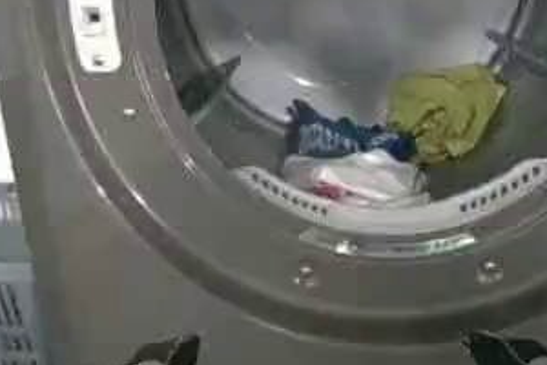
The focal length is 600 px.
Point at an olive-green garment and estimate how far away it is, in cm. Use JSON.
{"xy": [442, 117], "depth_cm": 18.3}
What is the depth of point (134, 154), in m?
0.09
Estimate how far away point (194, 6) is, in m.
0.20
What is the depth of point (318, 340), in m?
0.10
